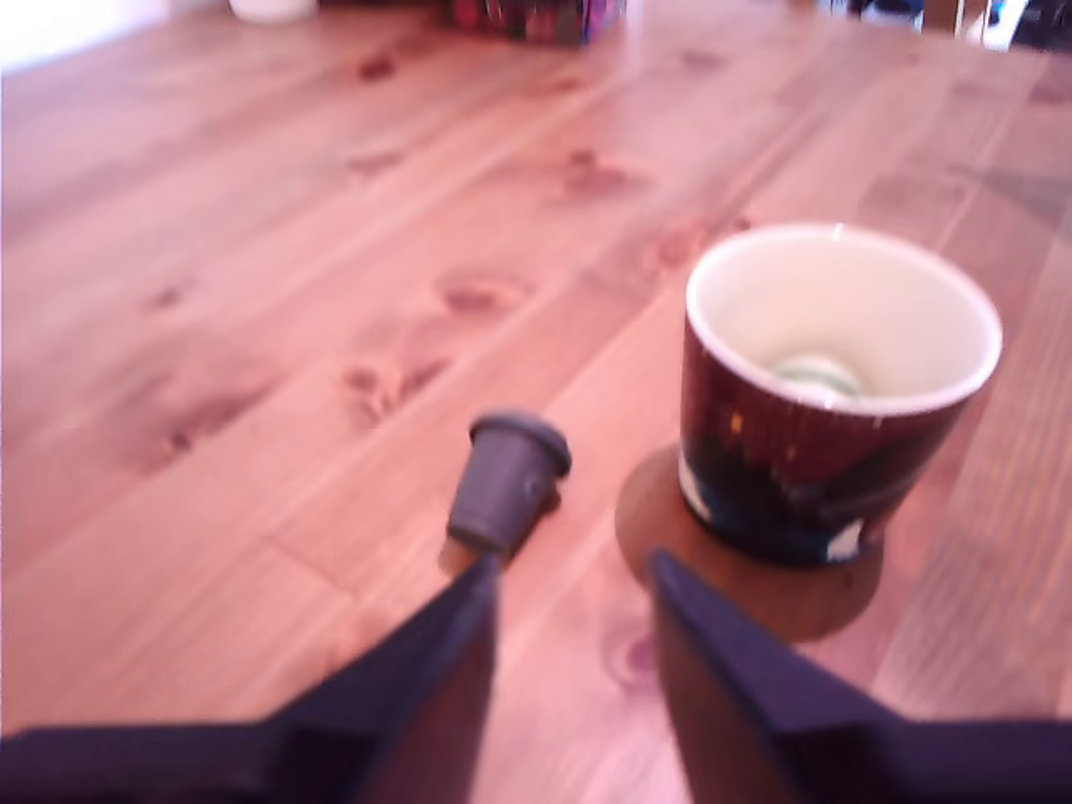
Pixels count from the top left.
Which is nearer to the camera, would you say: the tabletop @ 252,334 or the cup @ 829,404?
The cup.

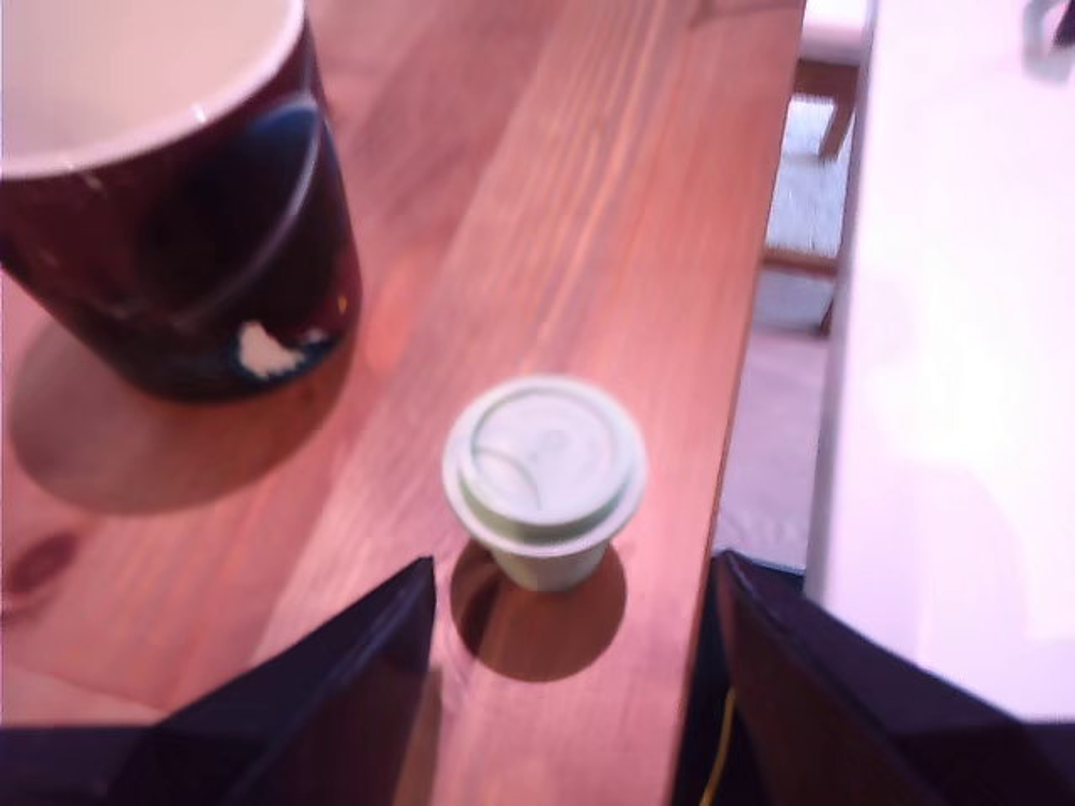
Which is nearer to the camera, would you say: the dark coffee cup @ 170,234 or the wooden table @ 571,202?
The dark coffee cup.

